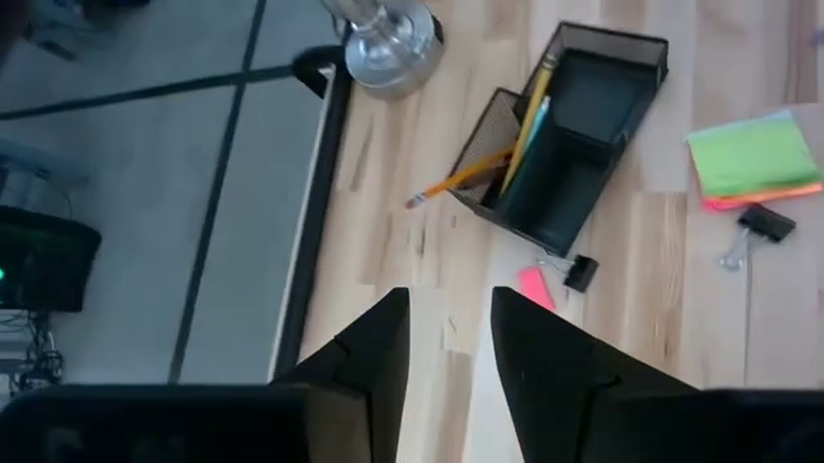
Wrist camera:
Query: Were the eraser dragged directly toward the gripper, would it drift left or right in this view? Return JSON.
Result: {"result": "left"}
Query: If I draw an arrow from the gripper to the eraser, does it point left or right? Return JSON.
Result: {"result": "right"}
